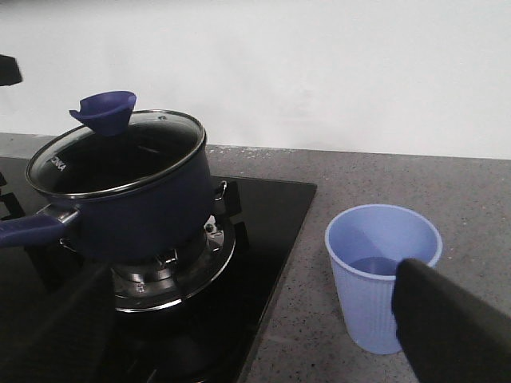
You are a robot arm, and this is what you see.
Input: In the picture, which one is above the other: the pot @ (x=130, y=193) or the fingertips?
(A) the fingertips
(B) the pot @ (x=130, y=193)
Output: B
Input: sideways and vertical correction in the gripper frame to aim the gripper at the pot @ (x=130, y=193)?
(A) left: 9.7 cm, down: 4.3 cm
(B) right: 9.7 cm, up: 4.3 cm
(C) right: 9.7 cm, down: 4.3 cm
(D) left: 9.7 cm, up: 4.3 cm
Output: A
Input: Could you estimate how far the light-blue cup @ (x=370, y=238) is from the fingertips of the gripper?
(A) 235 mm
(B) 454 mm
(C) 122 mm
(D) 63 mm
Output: A
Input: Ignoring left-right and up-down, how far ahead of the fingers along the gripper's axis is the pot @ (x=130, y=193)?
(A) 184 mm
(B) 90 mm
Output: A
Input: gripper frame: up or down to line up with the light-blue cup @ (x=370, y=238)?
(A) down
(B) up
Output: A
